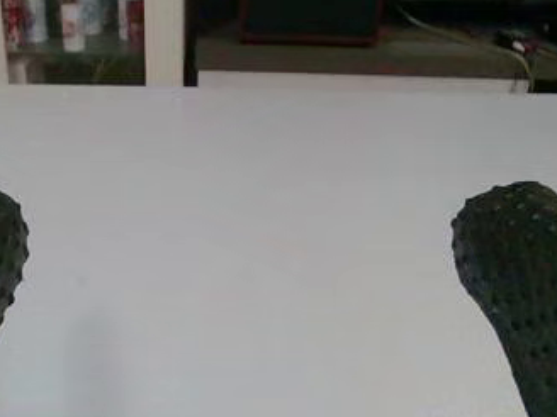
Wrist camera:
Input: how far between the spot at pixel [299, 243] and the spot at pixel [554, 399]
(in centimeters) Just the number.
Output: 30.1
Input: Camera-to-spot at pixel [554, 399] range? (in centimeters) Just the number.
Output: 9.0
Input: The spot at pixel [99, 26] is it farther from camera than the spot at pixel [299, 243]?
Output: yes
